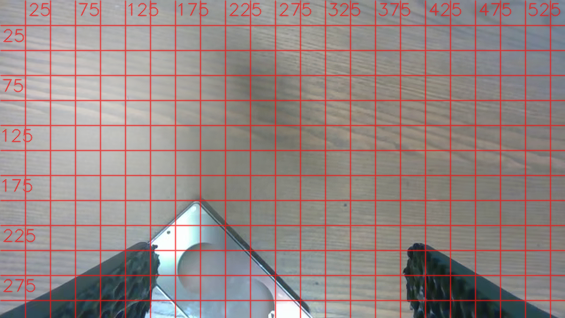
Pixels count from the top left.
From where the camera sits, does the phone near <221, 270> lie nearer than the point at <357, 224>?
Yes
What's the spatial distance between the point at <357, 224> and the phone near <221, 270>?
0.151m
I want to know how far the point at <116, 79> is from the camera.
0.299m
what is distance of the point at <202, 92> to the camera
0.315m
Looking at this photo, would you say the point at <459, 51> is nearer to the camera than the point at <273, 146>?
No
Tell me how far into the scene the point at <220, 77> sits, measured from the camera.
0.324m
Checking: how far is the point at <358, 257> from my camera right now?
0.308m
